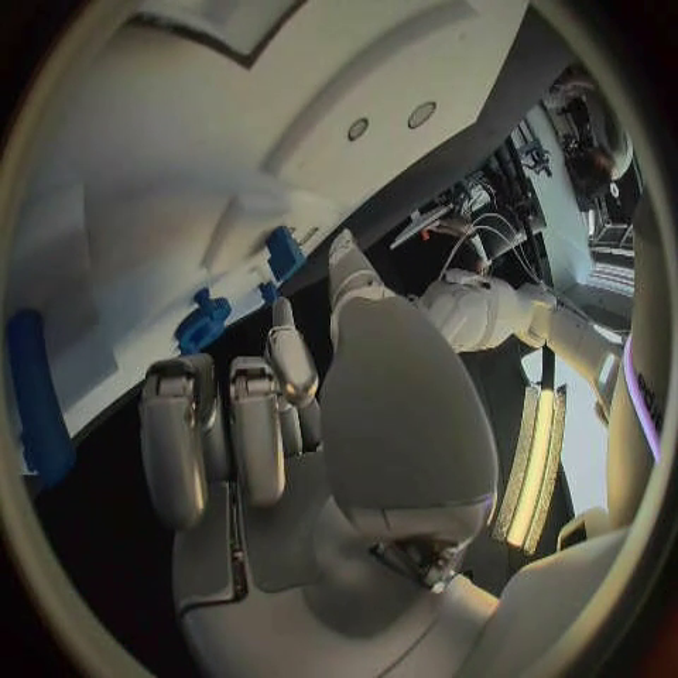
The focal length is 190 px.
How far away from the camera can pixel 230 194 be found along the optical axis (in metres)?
0.070

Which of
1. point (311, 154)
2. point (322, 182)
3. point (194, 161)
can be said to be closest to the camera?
point (194, 161)

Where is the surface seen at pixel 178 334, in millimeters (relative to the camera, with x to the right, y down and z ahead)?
(-142, -4, 141)

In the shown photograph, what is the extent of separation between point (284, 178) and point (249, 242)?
0.044 metres

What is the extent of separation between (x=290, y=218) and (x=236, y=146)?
2.71 inches

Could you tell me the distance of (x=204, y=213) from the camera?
2.65 inches

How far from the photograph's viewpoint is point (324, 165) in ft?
0.289

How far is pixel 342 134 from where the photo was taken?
0.234ft

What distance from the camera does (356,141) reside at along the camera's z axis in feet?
0.267

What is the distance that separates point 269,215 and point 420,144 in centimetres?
13.8

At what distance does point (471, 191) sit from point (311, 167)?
1294 mm

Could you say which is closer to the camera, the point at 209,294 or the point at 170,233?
the point at 170,233

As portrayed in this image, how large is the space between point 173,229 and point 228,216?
0.092 feet

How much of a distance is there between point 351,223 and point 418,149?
0.128 m

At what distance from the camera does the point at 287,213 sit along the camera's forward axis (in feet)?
0.367

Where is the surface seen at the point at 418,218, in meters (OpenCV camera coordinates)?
(0.657, -0.751, 1.271)

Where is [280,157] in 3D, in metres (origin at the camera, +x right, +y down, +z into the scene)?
(-0.023, -0.064, 0.067)

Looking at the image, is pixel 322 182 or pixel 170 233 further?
pixel 322 182

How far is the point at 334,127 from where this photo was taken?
6.4cm

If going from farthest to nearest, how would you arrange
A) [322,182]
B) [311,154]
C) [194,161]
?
[322,182]
[311,154]
[194,161]

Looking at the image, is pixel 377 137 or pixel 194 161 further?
pixel 377 137

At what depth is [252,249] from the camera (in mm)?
119

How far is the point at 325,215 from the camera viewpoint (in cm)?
15.6
